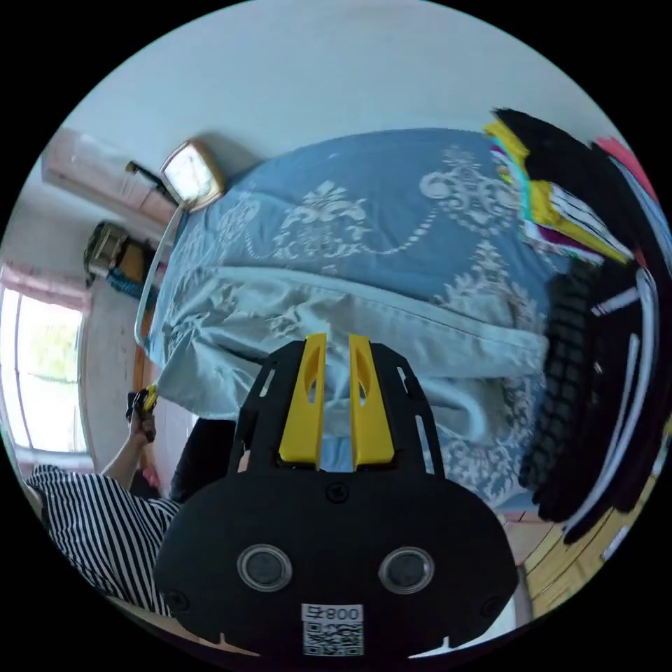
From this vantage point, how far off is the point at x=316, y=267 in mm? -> roughly 458 mm
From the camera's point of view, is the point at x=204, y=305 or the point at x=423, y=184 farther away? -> the point at x=204, y=305
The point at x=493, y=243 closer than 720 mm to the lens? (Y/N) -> Y
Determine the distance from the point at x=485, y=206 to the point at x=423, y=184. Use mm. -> roughly 167 mm
